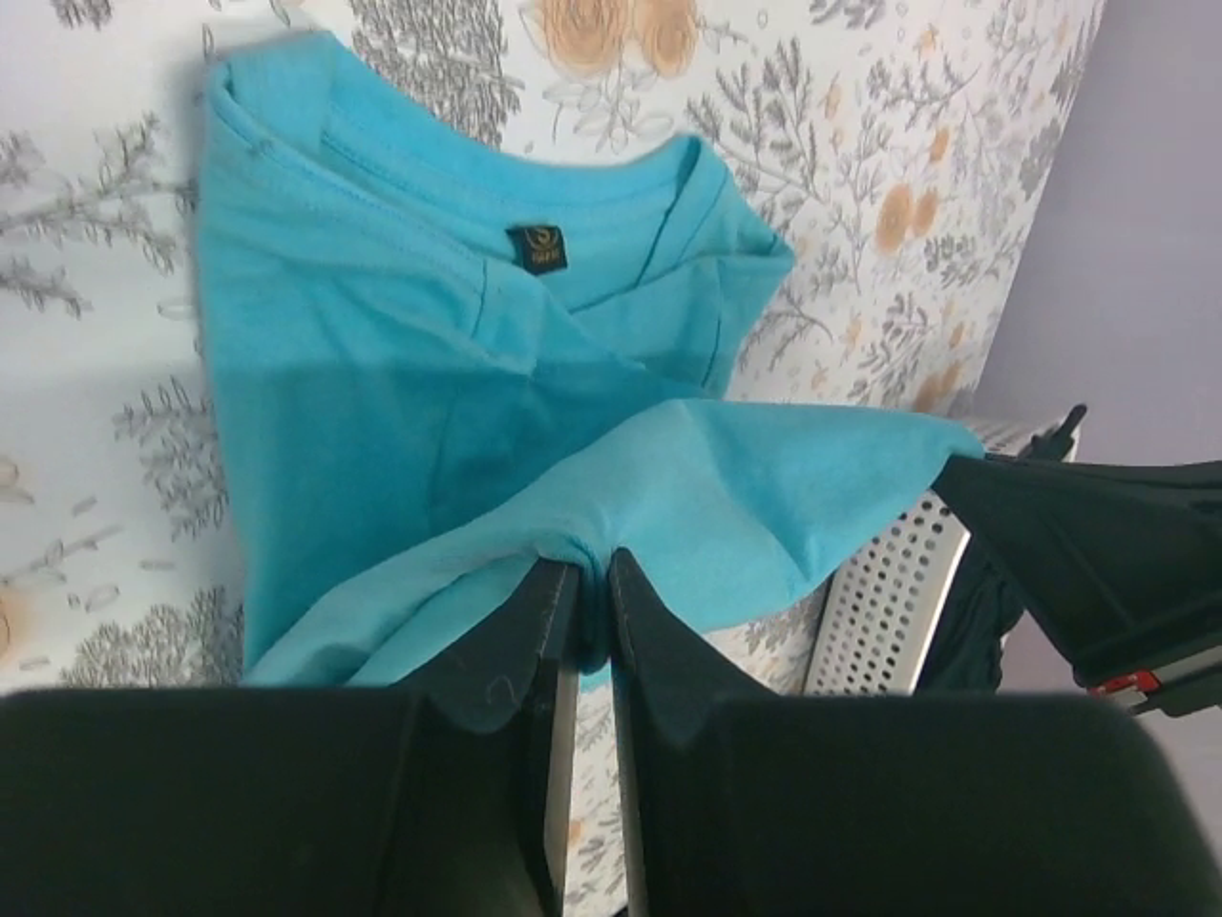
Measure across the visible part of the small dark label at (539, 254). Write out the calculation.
Actual span: about 1.5 cm
Edge pixels: (533, 226), (543, 272)
Span in the image = sqrt((543 - 533)^2 + (272 - 226)^2) = 47 px
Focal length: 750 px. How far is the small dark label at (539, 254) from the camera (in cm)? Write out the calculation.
Depth = focal length * actual span / span in the image = 750 * 1.5 / 47 = 23.9 cm
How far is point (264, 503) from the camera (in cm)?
21.2
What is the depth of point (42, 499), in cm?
18.2
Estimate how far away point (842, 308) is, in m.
0.428
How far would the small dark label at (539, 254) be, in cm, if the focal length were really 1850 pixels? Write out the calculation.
Depth = focal length * actual span / span in the image = 1850 * 1.5 / 47 = 59.0 cm
